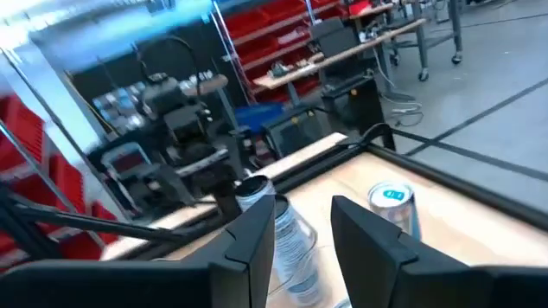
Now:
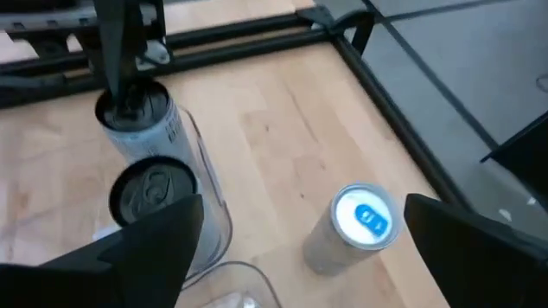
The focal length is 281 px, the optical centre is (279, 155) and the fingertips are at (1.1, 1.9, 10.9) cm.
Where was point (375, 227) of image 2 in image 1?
[398, 197]
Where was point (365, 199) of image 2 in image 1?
[387, 187]
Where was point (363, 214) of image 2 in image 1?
[388, 194]
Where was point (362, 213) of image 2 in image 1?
[387, 193]
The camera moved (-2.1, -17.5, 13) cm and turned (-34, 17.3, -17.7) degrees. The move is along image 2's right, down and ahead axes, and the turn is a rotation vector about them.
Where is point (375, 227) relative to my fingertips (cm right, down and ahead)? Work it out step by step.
Same point in image 1: (398, 197)
Lens distortion: small
Without the rotation = (398, 197) rotated by (34, -17.3, 17.7) degrees = (318, 48)
Parallax in y = 48 - 227 = -179 px
Pixels from centre = 48 - 155 = -107 px
Depth = (focal length * move down - pixels from centre * move ahead) / parallax = (281 * (-17.5) - (-107) * 13) / (-179) = (-4917.5 - (-1391)) / (-179) = -3526.5 / (-179) = 19.7 cm
Right of the camera = (x - centre x) * depth / focal length = (375 - 279) * 19.7 / 281 = 6.7 cm
Down from the camera = (y - centre y) * depth / focal length = (227 - 155) * 19.7 / 281 = 5.0 cm
From the fingertips = (right, down, depth) - fingertips = (6.7, 5.0, 19.7) - (1.1, 1.9, 10.9) = (5.6, 3.1, 8.8) cm
Would the fingertips close on that exact spot? no
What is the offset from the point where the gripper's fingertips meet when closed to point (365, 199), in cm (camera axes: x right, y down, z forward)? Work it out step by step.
Same point in image 1: (387, 187)
Lens distortion: small
Without the rotation = (387, 187) rotated by (34, -17.3, 17.7) degrees = (313, 35)
Parallax in y = 35 - 199 = -164 px
Pixels from centre = 35 - 155 = -120 px
Depth = (focal length * move down - pixels from centre * move ahead) / parallax = (281 * (-17.5) - (-120) * 13) / (-164) = (-4917.5 - (-1560)) / (-164) = -3357.5 / (-164) = 20.5 cm
Right of the camera = (x - centre x) * depth / focal length = (365 - 279) * 20.5 / 281 = 6.3 cm
Down from the camera = (y - centre y) * depth / focal length = (199 - 155) * 20.5 / 281 = 3.2 cm
From the fingertips = (right, down, depth) - fingertips = (6.3, 3.2, 20.5) - (1.1, 1.9, 10.9) = (5.2, 1.3, 9.6) cm
Would the fingertips close on that exact spot? no
